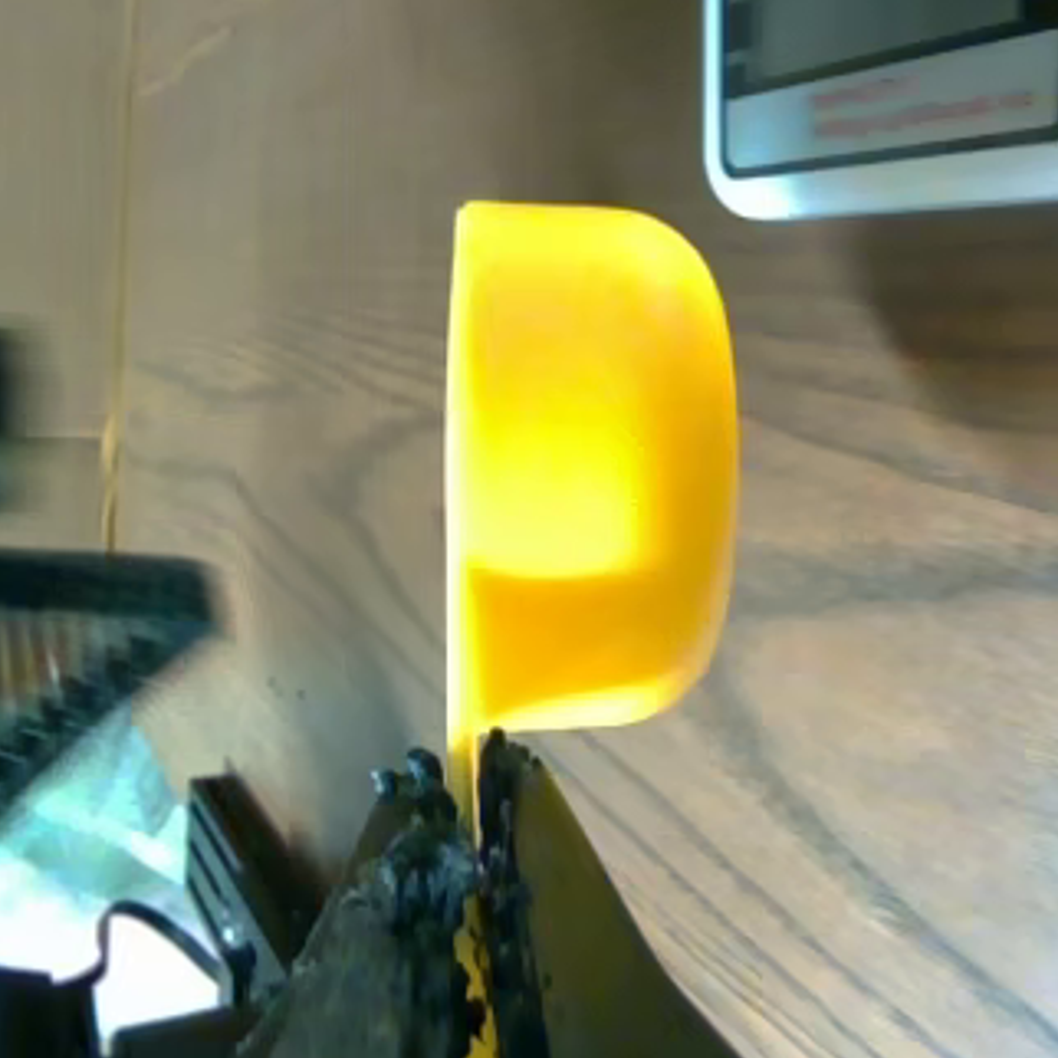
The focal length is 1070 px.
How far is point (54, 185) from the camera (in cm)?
80.6
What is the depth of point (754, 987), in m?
0.207
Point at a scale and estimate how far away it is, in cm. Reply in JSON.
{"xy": [990, 44], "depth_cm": 14.5}
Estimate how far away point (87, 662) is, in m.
0.193
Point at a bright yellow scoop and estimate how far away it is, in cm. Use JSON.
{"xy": [589, 340], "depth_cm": 10.4}
